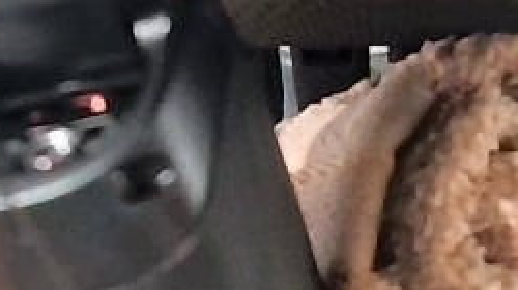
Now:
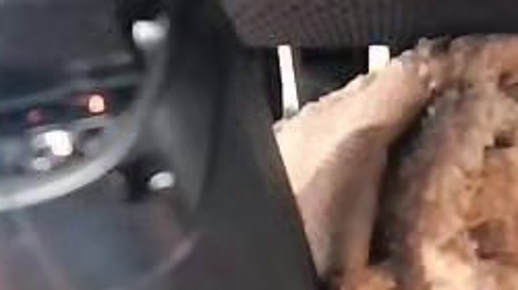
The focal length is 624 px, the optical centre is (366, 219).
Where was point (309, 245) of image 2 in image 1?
moved
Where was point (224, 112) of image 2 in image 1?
on the gripper
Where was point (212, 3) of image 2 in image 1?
on the gripper
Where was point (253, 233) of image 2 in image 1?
on the gripper
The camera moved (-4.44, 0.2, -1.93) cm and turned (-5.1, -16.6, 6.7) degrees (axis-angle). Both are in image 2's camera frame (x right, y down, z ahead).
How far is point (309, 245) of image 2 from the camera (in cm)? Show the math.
Match in image 1: it moved, so can't triangulate
Depth: about 8.3 cm
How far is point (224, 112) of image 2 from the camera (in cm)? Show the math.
Match in image 1: it moves with the camera, so can't triangulate
Depth: about 6.2 cm
